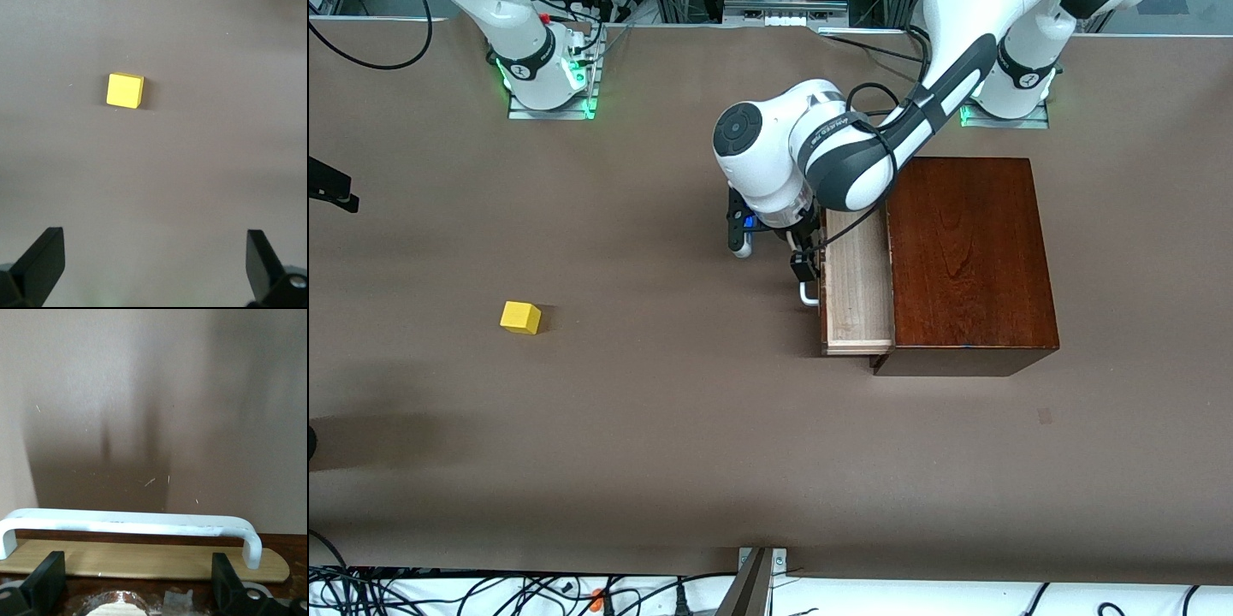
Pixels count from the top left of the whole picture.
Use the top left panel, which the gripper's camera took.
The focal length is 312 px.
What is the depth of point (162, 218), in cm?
60.0
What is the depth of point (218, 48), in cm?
52.7
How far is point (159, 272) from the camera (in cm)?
62.8
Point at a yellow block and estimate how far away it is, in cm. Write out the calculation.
Position in the image: (125, 89)
Edge pixels: (108, 88), (141, 92)
Size in pixels = √((141 - 108)² + (92 - 88)²) = 33 px
Physical size ≈ 5.4 cm
Distance = focal length · physical size / size in pixels = 312 · 5.4 / 33 = 51.1 cm
